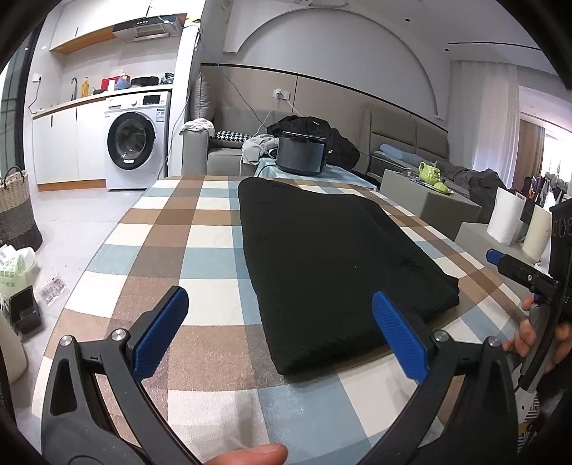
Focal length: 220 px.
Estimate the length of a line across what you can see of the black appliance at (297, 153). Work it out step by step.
Actual size ~ 31.1 cm
Endpoints: (277, 151), (325, 158)
Size in pixels = sqrt((325 - 277)**2 + (158 - 151)**2) = 49 px
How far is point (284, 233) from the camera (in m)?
0.315
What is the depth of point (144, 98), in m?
1.512
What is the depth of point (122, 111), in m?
1.486
